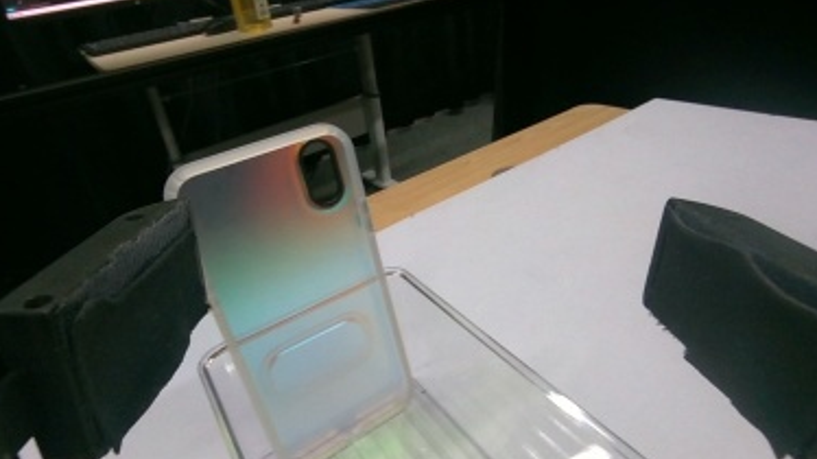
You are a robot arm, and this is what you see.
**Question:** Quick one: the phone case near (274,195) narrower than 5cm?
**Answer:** no

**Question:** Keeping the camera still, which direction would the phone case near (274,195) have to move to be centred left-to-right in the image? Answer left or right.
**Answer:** right

